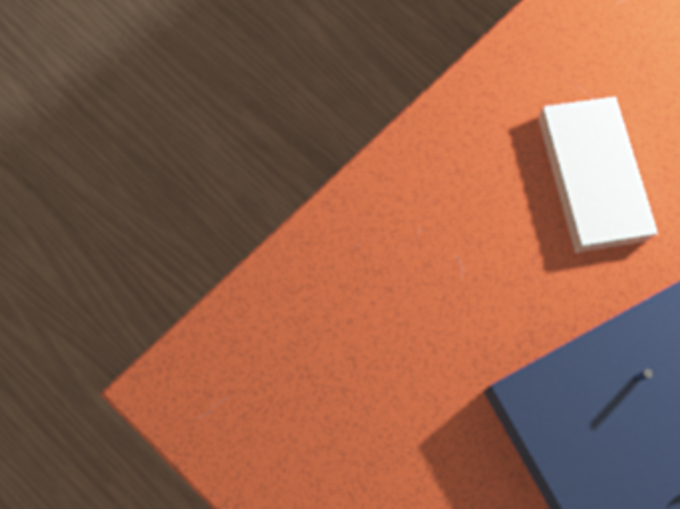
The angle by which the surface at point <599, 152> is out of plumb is 90 degrees.
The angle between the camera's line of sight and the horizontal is 72 degrees.
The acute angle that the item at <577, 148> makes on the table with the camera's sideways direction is 80 degrees.
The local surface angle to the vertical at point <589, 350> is 90 degrees.
